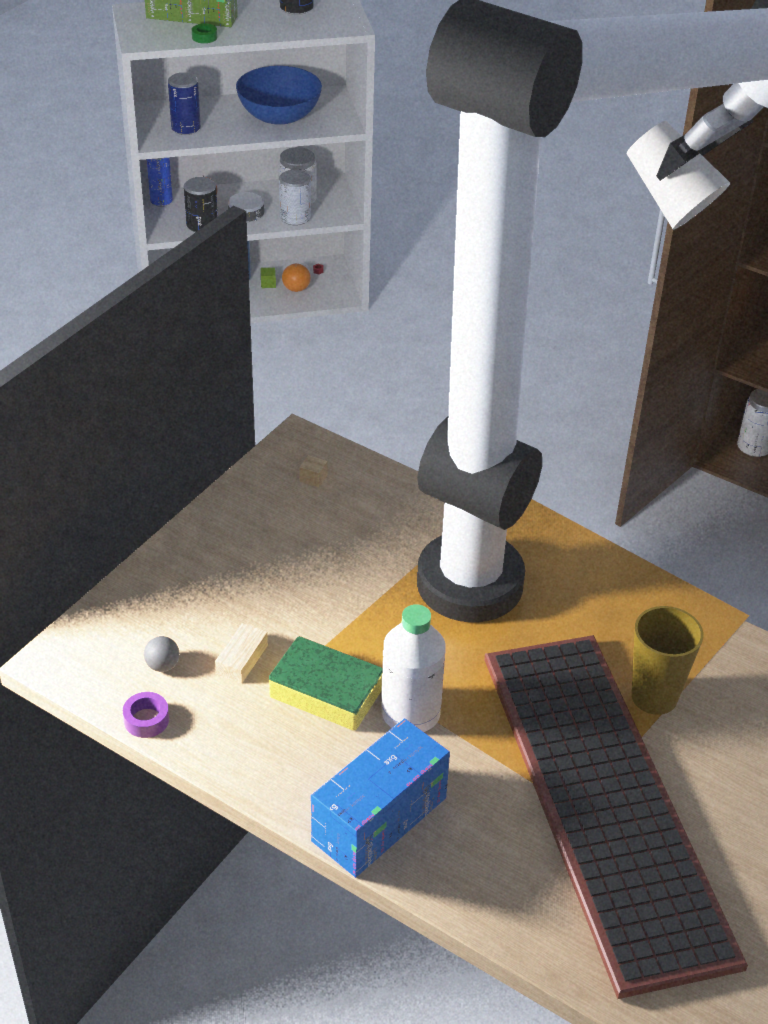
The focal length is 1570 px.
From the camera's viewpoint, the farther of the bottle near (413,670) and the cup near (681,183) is the cup.
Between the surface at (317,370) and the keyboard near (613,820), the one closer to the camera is the keyboard near (613,820).
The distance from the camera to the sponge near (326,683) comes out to 1.70 m.
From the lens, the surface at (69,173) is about 4.30 m away.
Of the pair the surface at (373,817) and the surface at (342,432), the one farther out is the surface at (342,432).
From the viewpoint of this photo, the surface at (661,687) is 1.69 m away.
